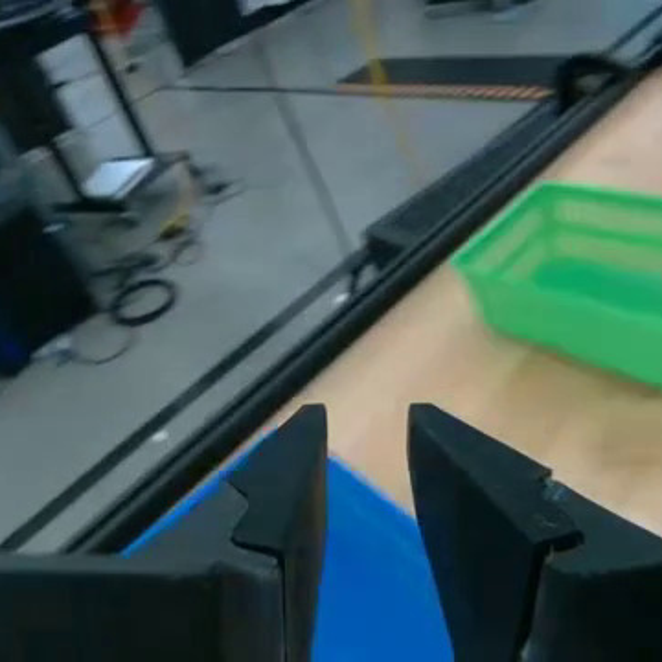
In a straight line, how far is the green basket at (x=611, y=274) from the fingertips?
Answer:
35.5 cm
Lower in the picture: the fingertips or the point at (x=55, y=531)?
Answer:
the point at (x=55, y=531)
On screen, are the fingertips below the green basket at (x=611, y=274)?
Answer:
yes
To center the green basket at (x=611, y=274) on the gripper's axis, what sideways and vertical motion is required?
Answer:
right: 19.1 cm; down: 4.2 cm
